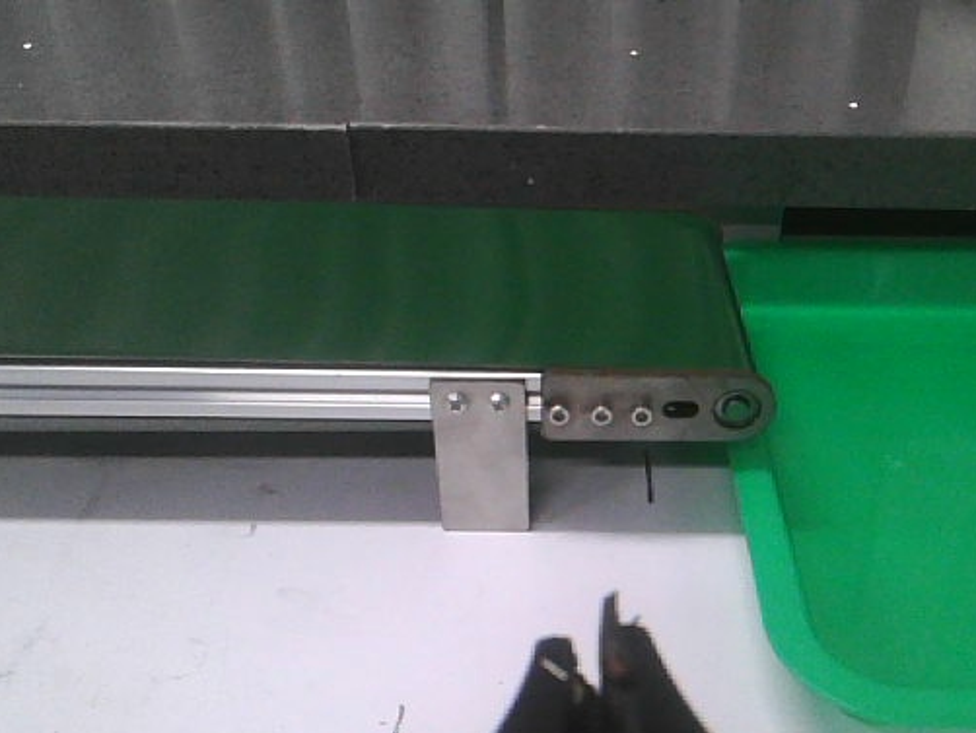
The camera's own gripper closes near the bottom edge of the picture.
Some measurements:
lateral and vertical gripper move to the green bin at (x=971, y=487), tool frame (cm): right: 15, down: 8
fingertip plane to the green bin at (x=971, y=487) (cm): 26
